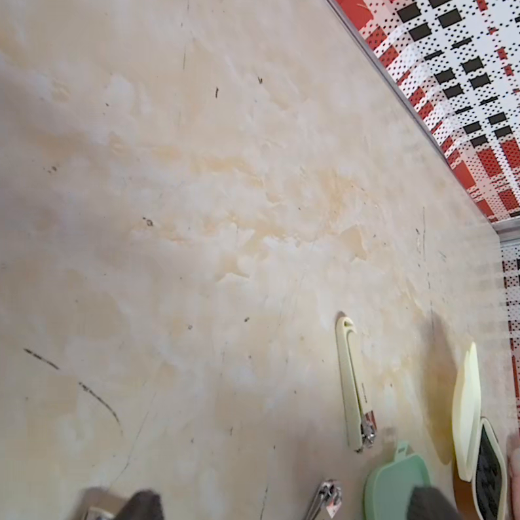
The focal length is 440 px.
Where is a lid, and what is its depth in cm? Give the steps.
Location: (463, 388)
Edges: (466, 352), (466, 481)
Span in pixels = 481 − 352 = 129 px
Real span ≈ 11.9 cm
Depth = focal length × real span ÷ span in pixels = 440 × 11.9 ÷ 129 = 40.6 cm
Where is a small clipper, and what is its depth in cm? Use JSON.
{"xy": [327, 500], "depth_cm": 27.4}
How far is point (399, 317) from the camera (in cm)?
41.1
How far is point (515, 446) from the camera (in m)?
0.664
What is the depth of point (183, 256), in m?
0.221
